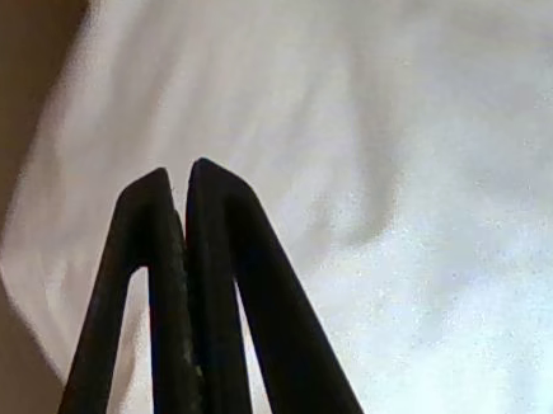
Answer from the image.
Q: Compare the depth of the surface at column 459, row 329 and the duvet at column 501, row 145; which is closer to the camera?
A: The surface at column 459, row 329
